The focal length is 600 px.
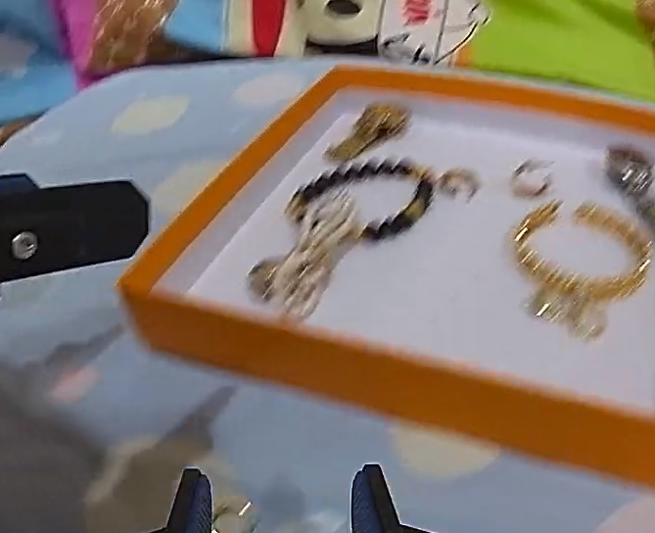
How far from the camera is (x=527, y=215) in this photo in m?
0.264

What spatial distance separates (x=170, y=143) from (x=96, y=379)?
7.08 inches

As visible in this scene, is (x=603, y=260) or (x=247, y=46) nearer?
(x=603, y=260)

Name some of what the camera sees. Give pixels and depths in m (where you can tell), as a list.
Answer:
- watch (654, 211): 0.249 m
- small gold ring (235, 524)
- black bead bracelet (365, 201)
- gold chain bracelet (581, 260)
- orange tray (424, 377): 0.168 m

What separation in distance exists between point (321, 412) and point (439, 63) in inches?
12.74

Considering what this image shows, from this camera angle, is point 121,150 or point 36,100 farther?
point 36,100

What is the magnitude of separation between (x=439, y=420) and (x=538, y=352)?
2.02 inches

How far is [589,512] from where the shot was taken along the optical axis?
0.153 m

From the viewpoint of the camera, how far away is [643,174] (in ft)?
0.870

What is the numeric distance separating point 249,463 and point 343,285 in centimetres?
8.5

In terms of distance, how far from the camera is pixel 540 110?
30.5 cm

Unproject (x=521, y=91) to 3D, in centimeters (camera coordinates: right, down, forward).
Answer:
(10.4, -9.5, 30.6)

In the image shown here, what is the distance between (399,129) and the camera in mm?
330

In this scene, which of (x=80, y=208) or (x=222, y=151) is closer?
(x=80, y=208)

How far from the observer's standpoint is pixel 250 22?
18.99 inches

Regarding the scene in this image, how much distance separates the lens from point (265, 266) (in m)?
0.244

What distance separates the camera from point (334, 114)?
0.341 m

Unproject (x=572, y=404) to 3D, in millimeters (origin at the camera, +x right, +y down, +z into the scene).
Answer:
(66, 35, 149)
